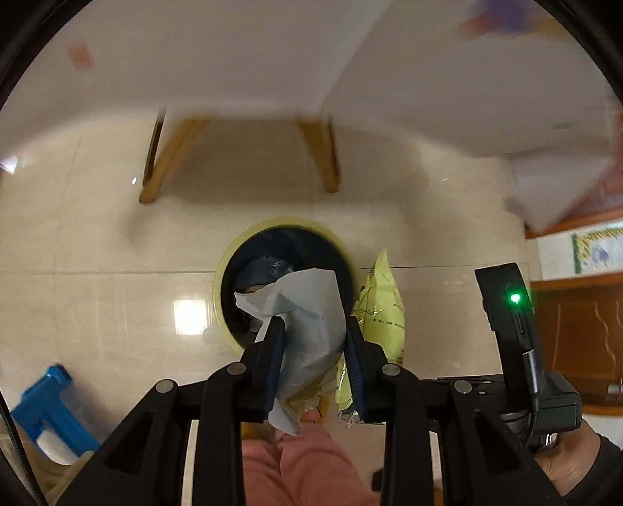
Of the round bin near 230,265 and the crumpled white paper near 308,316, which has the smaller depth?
The crumpled white paper
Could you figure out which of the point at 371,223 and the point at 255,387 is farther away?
The point at 371,223
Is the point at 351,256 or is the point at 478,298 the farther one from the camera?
The point at 478,298
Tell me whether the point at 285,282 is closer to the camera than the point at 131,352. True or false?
True
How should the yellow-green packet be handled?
Grip it gently by an edge, as it appears to be flexible packaging.
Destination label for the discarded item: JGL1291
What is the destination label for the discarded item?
It is JGL1291.
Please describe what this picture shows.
A black two-jawed gripper holds a crumpled white item above a round bin on a shiny tiled floor, with a yellow-green packet beside the bin and a person's legs in pink clothing below.
